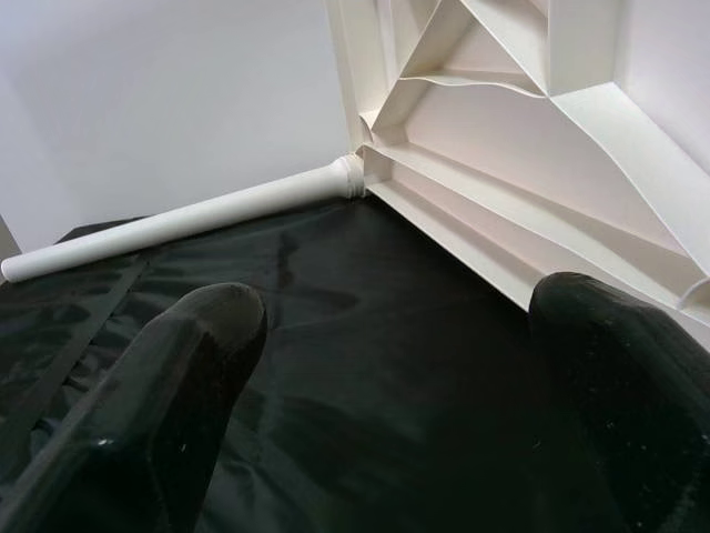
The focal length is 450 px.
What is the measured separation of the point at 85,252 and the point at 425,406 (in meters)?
0.416

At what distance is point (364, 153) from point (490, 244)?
0.223 m

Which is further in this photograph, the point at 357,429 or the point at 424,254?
the point at 424,254

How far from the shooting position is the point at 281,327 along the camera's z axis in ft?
1.047

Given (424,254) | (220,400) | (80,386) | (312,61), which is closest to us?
(220,400)

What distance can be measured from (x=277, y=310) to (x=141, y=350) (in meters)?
0.276

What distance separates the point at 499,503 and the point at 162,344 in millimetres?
171

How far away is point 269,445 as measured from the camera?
227 mm

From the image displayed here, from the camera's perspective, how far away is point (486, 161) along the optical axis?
0.301 m

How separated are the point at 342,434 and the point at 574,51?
0.210 metres

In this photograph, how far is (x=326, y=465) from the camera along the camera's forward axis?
0.213 meters

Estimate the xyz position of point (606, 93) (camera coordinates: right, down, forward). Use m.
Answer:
(0.110, -0.077, 0.199)

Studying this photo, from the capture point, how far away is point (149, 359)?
0.211 ft

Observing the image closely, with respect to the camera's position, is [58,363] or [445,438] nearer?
[445,438]

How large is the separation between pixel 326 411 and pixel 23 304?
0.350 metres

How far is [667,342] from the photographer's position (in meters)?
0.065

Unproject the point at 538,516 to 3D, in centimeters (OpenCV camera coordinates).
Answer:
(7.1, 10.0, 17.8)

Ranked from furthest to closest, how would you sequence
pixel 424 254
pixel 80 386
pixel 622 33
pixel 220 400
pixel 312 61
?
1. pixel 312 61
2. pixel 424 254
3. pixel 80 386
4. pixel 622 33
5. pixel 220 400

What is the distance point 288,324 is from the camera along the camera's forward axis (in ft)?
1.047

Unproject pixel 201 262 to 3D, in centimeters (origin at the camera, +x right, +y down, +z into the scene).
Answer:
(-15.6, -0.3, 44.0)

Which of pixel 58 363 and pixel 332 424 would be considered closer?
pixel 332 424

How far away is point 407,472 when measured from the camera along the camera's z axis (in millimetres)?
205

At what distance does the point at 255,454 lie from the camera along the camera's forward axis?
224mm
